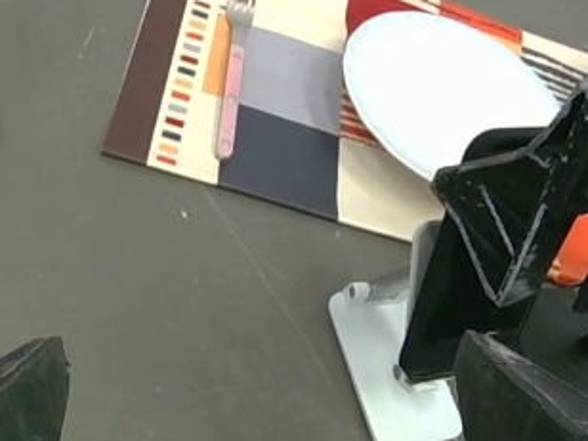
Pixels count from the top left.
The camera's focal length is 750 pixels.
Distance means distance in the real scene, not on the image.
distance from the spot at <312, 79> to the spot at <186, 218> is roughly 7.6 inches
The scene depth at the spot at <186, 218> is 20.0 inches.
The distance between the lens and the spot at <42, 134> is 19.9 inches.
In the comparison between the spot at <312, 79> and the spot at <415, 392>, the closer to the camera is the spot at <415, 392>.
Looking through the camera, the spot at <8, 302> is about 16.8 inches away.
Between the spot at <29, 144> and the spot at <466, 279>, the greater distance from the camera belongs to the spot at <29, 144>.
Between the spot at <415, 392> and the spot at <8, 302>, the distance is 10.2 inches.
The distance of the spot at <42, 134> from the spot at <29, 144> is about 0.5 inches.
